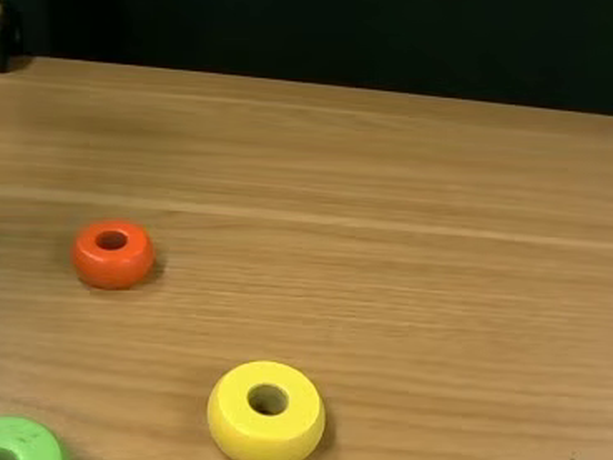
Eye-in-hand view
How much deeper does pixel (216, 215) sit in the image than pixel (333, 329) (mm)? Leave out the unit.
Answer: 71
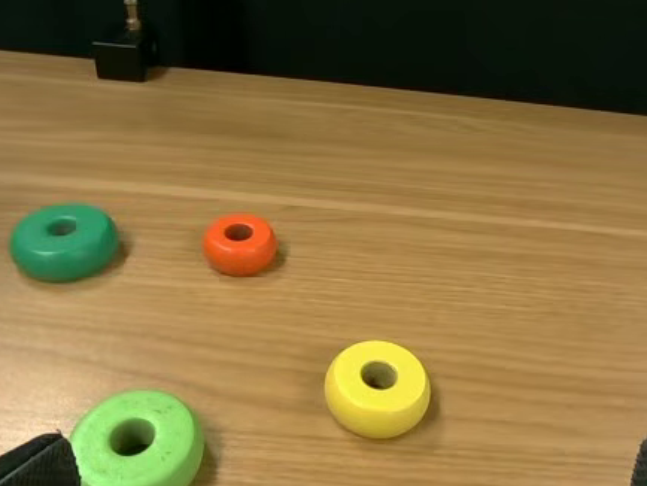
How much deeper does pixel (462, 94) sit in the image than pixel (216, 445) (mm)? Leave out the unit.
Answer: 437
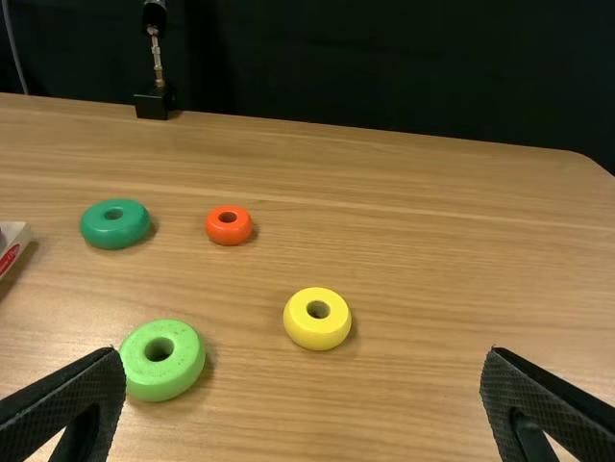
How much deeper does pixel (171, 118) sit in the image than pixel (221, 241) (mm)? Leave out the unit.
Answer: 226
